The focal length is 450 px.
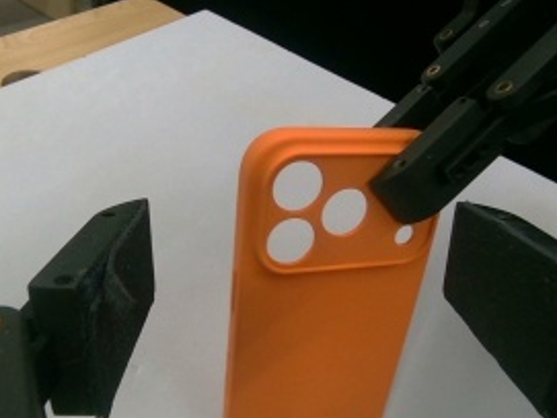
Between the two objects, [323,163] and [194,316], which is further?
[194,316]

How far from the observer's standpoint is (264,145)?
13.5 centimetres

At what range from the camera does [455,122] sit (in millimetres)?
139

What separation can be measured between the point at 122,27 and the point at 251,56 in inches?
6.40

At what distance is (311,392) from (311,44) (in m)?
1.01

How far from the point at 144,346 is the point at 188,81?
11.22 inches

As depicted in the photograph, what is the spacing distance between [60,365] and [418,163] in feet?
0.37

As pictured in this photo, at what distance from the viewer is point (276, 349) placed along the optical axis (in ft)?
0.54

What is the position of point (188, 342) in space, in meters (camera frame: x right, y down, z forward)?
(-0.052, 0.077, 0.250)

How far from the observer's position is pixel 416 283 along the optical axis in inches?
6.85

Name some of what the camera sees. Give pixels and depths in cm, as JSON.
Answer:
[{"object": "orange phone case", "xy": [319, 318], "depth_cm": 16.4}]

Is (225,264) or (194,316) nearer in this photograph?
(194,316)

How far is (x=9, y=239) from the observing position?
0.874 feet

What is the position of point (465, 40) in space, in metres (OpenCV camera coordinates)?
(0.068, -0.061, 0.167)

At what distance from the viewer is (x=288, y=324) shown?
161 mm

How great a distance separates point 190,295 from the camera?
27.2 centimetres

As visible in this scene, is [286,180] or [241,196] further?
[286,180]

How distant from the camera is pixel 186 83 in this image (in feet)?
1.44
